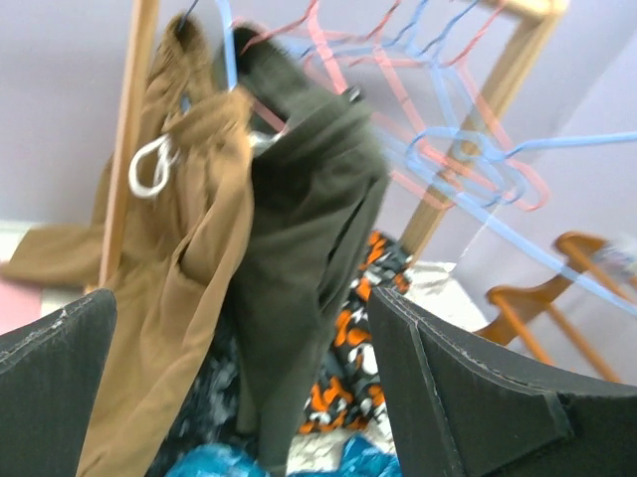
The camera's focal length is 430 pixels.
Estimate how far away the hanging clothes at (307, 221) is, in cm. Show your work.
Real span: about 41.5 cm
Edge pixels: (297, 430), (315, 84)
Span in the image = sqrt((315 - 297)^2 + (430 - 84)^2) = 346 px
Depth = focal length * real span / span in the image = 430 * 41.5 / 346 = 51.6 cm
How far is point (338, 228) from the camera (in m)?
0.383
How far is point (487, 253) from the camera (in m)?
1.051
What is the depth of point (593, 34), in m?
0.774
